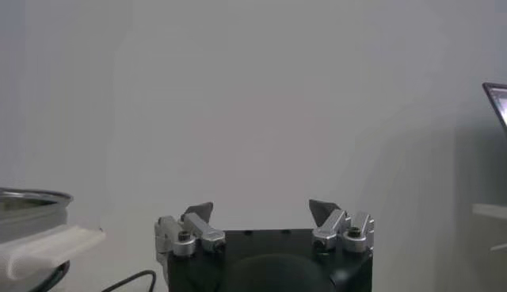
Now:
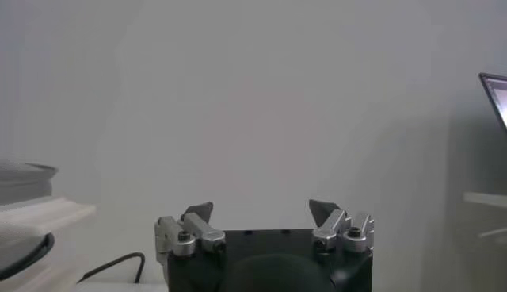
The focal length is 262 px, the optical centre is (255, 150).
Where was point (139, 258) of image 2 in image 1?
[150, 276]
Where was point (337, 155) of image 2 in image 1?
[340, 171]
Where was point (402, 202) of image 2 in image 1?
[408, 216]
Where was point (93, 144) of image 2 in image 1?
[105, 166]
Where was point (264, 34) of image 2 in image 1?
[265, 56]
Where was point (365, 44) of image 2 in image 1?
[365, 61]
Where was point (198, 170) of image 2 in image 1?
[204, 190]
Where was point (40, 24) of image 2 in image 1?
[56, 56]
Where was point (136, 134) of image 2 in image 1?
[145, 156]
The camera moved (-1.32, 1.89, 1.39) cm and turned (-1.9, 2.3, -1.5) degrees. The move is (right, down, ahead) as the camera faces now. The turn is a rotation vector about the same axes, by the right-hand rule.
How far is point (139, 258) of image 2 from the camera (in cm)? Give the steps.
In image 1: (150, 276)
Lens distortion: small
Corrected for the turn = (150, 276) rotated by (1.9, -2.3, 1.5) degrees = (136, 265)
Shift in y = 265 - 258 = 7 px, too small to triangulate
Depth by eye ≈ 47.7 cm
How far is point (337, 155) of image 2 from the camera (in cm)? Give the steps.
In image 1: (340, 171)
Lens distortion: small
Corrected for the turn = (340, 171) rotated by (1.9, -2.3, 1.5) degrees = (328, 164)
Shift in x = 328 - 337 = -9 px, too small to triangulate
Depth by eye ≈ 54.1 cm
